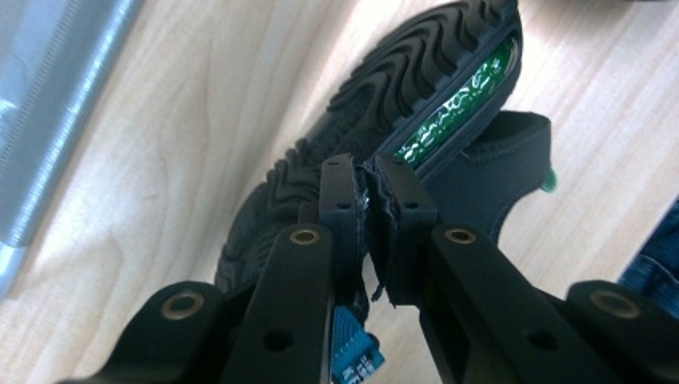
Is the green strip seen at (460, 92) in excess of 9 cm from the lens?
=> Yes
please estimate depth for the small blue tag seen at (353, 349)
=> About 12.1 cm
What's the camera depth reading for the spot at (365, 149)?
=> About 12.6 cm
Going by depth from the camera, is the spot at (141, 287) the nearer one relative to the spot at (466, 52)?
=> No
